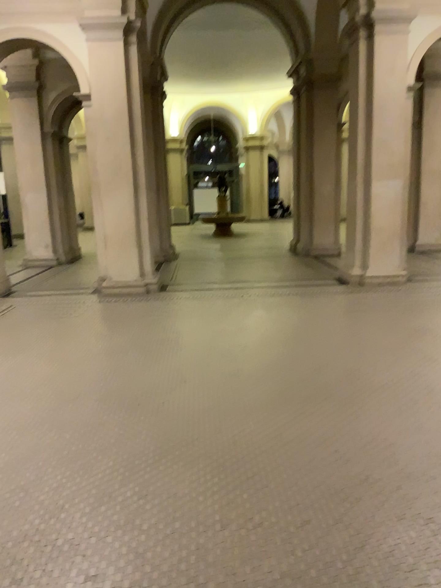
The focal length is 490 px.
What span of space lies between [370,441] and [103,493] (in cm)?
168

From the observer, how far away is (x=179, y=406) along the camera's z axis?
3.73 m

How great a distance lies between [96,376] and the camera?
437 cm

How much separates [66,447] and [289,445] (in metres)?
1.44

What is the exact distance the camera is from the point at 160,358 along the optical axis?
4777mm

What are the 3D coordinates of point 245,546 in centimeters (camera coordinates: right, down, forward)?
(12, 118, 222)

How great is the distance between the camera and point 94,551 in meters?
2.22

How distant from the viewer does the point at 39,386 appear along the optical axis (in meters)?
4.21

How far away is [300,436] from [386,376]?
4.44 ft

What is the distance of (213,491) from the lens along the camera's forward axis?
2.63 metres

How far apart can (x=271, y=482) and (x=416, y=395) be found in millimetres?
1693

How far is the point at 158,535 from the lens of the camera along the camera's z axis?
2.31 metres

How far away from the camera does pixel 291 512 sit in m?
2.44

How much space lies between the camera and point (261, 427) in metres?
3.36

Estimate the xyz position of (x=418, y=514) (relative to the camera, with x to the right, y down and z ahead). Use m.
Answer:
(0.98, 1.12, 2.41)

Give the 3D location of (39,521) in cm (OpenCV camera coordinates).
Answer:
(-90, 117, 243)
